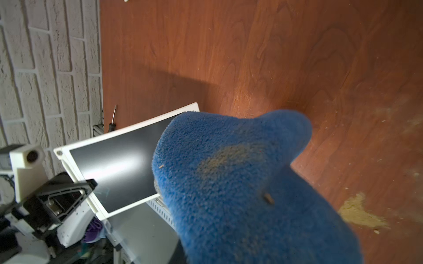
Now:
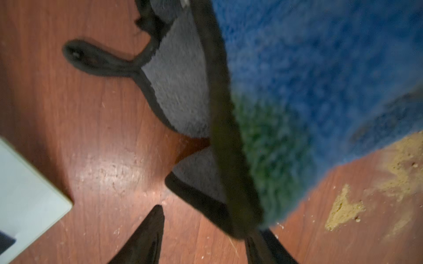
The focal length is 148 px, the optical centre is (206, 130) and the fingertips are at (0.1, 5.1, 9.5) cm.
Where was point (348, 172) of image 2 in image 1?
[364, 183]
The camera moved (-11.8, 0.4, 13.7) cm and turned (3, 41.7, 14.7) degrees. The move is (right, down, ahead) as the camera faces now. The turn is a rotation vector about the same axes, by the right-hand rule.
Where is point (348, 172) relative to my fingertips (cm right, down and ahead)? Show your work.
Match in image 1: (364, 183)
Lens distortion: small
Corrected for the turn = (364, 183) rotated by (-3, -41.7, -14.7) degrees = (227, 156)
Disparity in x = 227 - 348 = -121 px
Pixels from centre = 227 - 206 = 21 px
Depth = (focal length * move right - pixels from centre * move ahead) / disparity = (148 * (-11.8) - 21 * 13.7) / (-121) = (-1746.4 - 287.7) / (-121) = -2034.1 / (-121) = 16.8 cm
Right of the camera: about 16.2 cm
Down from the camera: about 4.5 cm
Offset = (right, down, depth) - fingertips = (16.2, 4.5, 16.8) - (0.1, 5.1, 9.5) = (16.1, -0.6, 7.3) cm
If I closed now, would that point be between the fingertips? no
